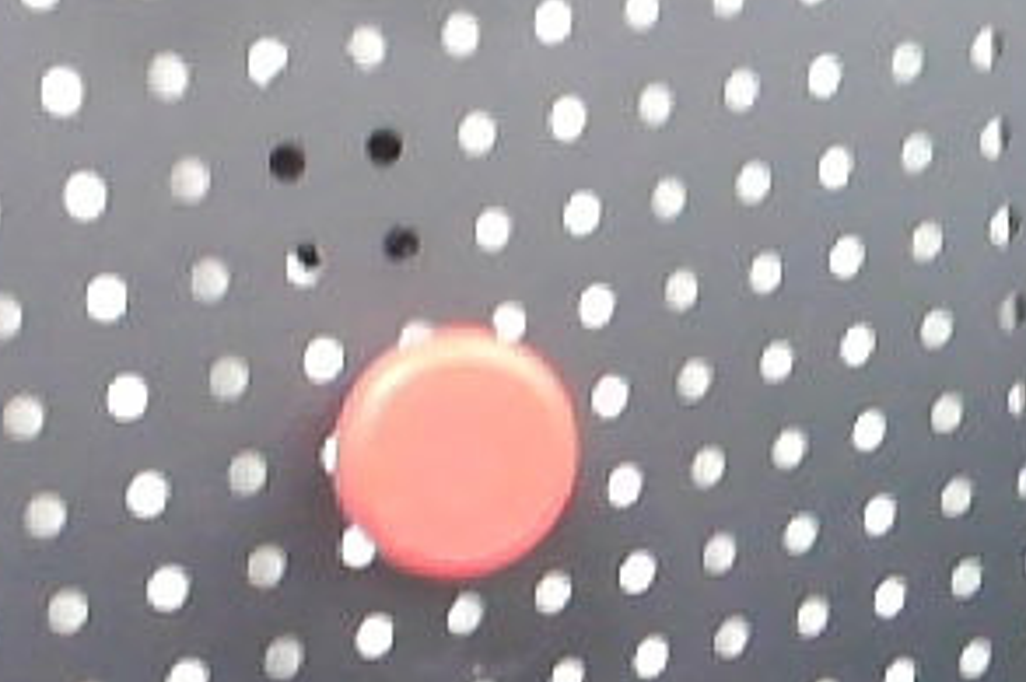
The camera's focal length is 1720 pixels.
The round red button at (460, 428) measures 38 mm across.
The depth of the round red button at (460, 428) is 269 mm.
